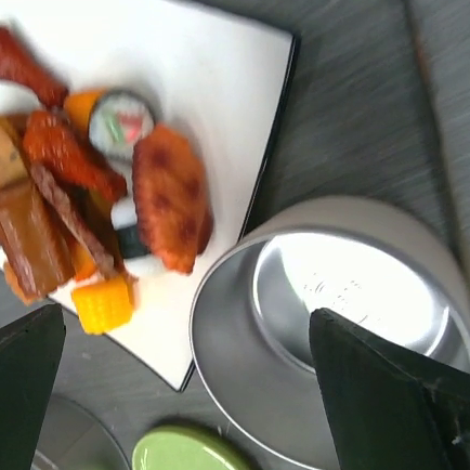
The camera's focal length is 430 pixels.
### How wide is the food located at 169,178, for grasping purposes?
1.5 inches

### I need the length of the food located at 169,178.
3.0 inches

